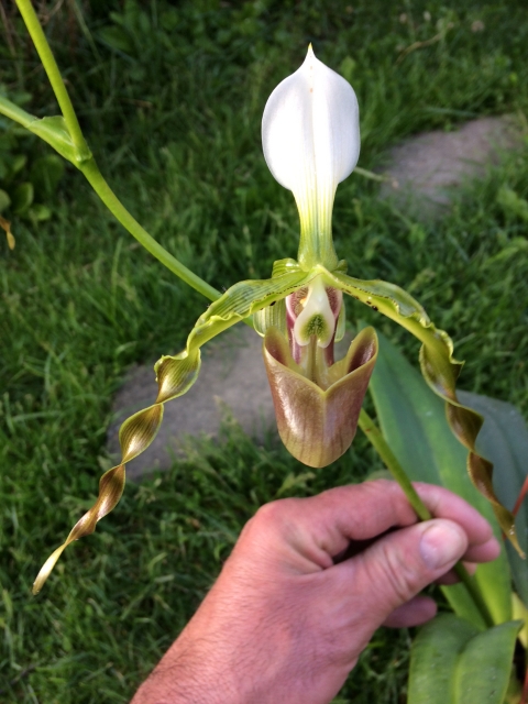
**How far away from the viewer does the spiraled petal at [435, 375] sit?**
36.7 centimetres

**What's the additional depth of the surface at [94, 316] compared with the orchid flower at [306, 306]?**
27.4 centimetres

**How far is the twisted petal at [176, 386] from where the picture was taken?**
36.1 centimetres

